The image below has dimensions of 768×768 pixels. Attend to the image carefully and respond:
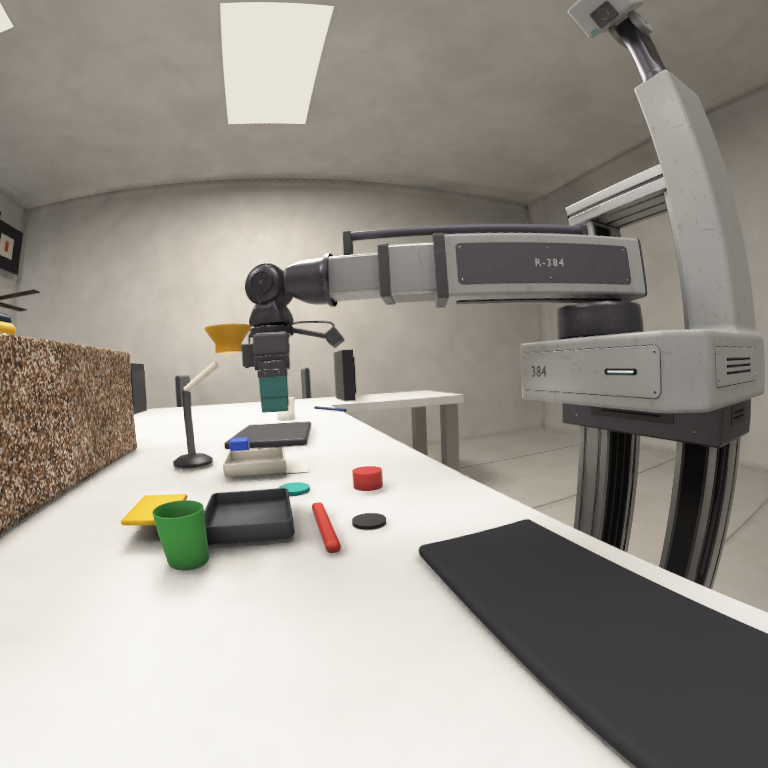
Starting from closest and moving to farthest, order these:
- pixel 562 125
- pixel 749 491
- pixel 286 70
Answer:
1. pixel 749 491
2. pixel 286 70
3. pixel 562 125

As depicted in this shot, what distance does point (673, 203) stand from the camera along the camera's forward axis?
40.2 cm

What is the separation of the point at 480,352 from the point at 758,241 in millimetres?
3408

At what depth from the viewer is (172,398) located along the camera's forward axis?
3.599 m

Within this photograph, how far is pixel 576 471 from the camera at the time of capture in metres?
2.878

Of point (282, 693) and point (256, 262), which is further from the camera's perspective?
point (256, 262)

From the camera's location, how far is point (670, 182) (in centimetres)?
39.7

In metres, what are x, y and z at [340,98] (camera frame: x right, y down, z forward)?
(-0.359, -2.353, 2.515)

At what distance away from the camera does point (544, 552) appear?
33.5cm

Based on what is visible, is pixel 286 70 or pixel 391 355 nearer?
pixel 286 70

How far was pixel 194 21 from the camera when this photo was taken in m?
1.385

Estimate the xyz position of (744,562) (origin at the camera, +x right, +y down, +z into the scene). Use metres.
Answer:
(1.653, 0.818, 1.044)

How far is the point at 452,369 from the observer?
177.67 inches

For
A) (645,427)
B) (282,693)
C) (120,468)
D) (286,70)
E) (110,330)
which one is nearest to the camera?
(282,693)

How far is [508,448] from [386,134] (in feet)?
11.415

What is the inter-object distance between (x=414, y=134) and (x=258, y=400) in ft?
10.305

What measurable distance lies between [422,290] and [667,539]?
587 mm

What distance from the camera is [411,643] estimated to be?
240 millimetres

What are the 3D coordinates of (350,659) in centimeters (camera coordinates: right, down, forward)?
(-2.4, 19.8, 22.4)

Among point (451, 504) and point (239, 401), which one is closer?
point (451, 504)

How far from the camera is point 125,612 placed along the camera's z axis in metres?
0.246

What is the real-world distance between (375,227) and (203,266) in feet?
6.552

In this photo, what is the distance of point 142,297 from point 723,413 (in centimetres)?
445.2
